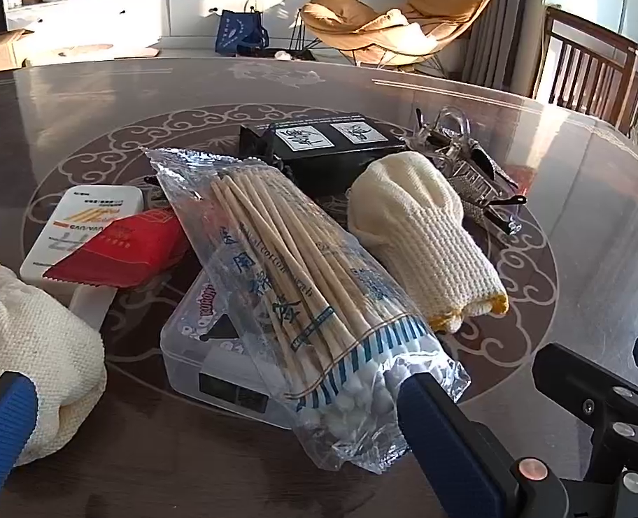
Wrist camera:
sensor-to-point (x=79, y=509) distance - 0.11 meters.
point (x=283, y=379) depth value - 0.13 meters.
distant one of point (x=178, y=144), point (x=466, y=285) - Point (x=178, y=144).
lens-to-point (x=286, y=438) distance - 0.15 meters.
distance from camera to point (x=374, y=24) - 1.58 meters.
estimated depth of point (x=344, y=98) - 0.46 meters.
straight-line distance point (x=344, y=98) to point (x=466, y=285) - 0.32 meters.
